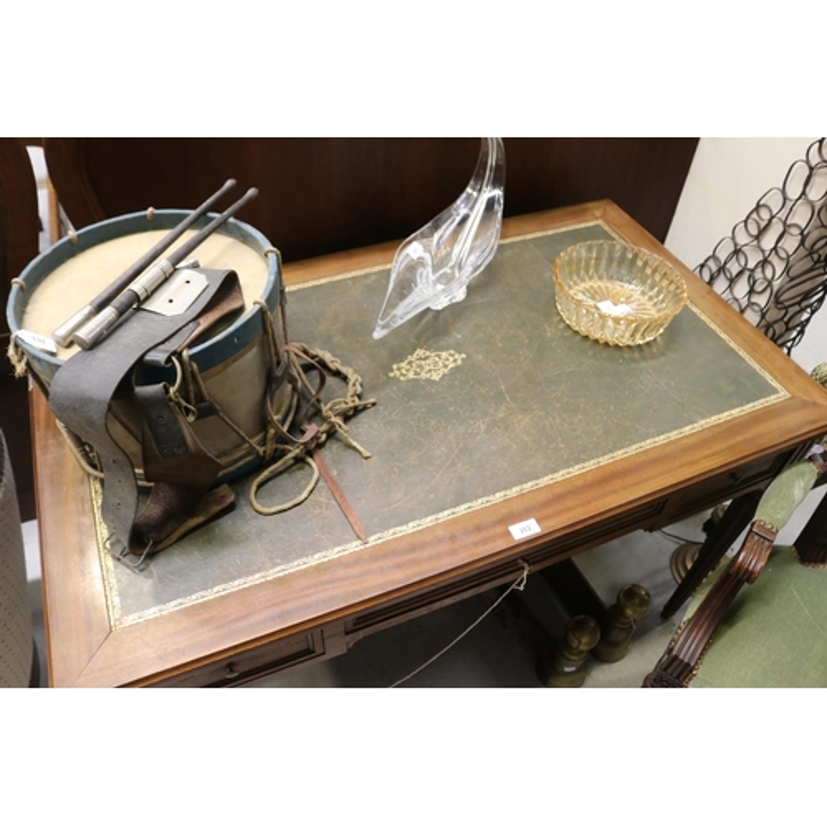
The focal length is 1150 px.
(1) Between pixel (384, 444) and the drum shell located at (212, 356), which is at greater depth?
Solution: Comparing pixel (384, 444) with the drum shell located at (212, 356), the object at greater depth is pixel (384, 444).
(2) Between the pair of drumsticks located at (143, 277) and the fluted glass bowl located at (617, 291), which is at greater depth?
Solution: Comparing the pair of drumsticks located at (143, 277) with the fluted glass bowl located at (617, 291), the object at greater depth is the fluted glass bowl.
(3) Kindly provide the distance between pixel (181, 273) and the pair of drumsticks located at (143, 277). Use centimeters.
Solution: The Euclidean distance from pixel (181, 273) to the pair of drumsticks located at (143, 277) measures 5.2 centimeters.
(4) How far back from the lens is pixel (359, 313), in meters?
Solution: Looking through the camera, pixel (359, 313) is about 1.929 meters away.
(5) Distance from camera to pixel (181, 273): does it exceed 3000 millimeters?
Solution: no
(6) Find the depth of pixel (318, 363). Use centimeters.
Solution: From the viewpoint of this photo, pixel (318, 363) is 182.0 centimeters away.
